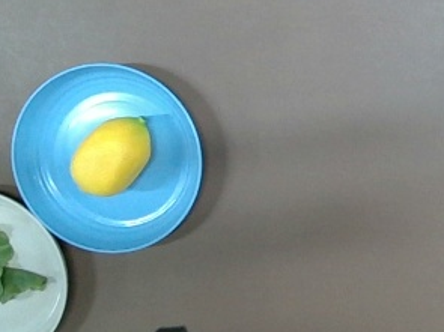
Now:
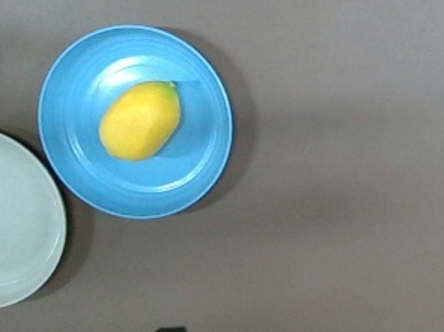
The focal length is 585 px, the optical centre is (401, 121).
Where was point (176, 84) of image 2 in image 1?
[146, 119]
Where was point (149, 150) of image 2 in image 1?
[121, 185]
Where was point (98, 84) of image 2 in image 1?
[68, 124]
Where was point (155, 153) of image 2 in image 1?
[128, 187]
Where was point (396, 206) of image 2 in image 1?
[371, 227]
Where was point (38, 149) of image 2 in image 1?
[14, 189]
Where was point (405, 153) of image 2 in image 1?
[377, 174]
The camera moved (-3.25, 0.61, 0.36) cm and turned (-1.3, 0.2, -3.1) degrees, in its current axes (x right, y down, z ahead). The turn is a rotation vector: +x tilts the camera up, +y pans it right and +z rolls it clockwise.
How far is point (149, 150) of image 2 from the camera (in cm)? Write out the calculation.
In image 1: (121, 185)
Lens distortion: small
With the camera's turn undone = (121, 185) rotated by (1.3, -0.2, 3.1) degrees = (116, 156)
Shift in x = 116 - 149 = -33 px
Pixels from centre = 116 - 401 = -285 px
Depth = (focal length * move right - pixels from centre * move ahead) / shift = (585 * (-3.25) - (-285) * 0.36) / (-33) = (-1901.25 - (-102.6)) / (-33) = -1798.65 / (-33) = 54.5 cm
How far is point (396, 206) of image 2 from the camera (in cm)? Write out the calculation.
In image 1: (371, 227)
Lens distortion: small
With the camera's turn undone = (371, 227) rotated by (1.3, -0.2, 3.1) degrees = (364, 212)
Shift in x = 364 - 396 = -32 px
Pixels from centre = 364 - 401 = -37 px
Depth = (focal length * move right - pixels from centre * move ahead) / shift = (585 * (-3.25) - (-37) * 0.36) / (-32) = (-1901.25 - (-13.32)) / (-32) = -1887.93 / (-32) = 59.0 cm
